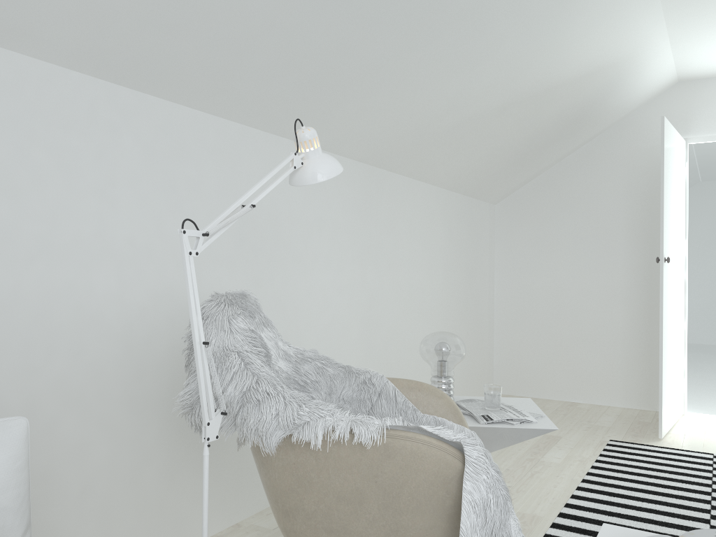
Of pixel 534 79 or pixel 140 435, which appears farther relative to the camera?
pixel 534 79

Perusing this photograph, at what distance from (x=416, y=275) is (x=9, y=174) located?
8.72ft

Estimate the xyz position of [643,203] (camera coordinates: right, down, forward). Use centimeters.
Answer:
(220, -50, 477)

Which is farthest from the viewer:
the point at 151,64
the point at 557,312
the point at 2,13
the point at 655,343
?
the point at 557,312

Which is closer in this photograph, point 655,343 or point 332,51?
point 332,51

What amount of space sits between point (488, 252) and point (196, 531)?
353 cm

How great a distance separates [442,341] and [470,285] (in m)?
2.56

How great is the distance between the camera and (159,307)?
7.10 feet

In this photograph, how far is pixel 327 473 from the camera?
55.2 inches

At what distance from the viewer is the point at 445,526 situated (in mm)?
1391

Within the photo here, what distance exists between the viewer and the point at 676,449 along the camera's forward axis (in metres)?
3.66

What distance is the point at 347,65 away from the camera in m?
2.51

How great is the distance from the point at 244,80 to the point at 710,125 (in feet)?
12.4

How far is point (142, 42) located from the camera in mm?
1900

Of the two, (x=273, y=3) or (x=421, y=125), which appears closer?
(x=273, y=3)

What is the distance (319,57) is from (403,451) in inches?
63.1

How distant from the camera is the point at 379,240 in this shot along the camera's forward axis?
11.7 ft

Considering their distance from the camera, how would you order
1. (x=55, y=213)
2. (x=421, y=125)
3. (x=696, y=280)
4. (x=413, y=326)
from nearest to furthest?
(x=55, y=213) → (x=421, y=125) → (x=413, y=326) → (x=696, y=280)

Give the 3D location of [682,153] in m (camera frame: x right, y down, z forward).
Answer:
(2.33, -0.83, 4.45)

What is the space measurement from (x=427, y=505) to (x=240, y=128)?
1.71m

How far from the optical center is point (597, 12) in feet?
10.1

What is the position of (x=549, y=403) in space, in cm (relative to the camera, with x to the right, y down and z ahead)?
(152, 108, 493)

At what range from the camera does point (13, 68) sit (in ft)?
5.63
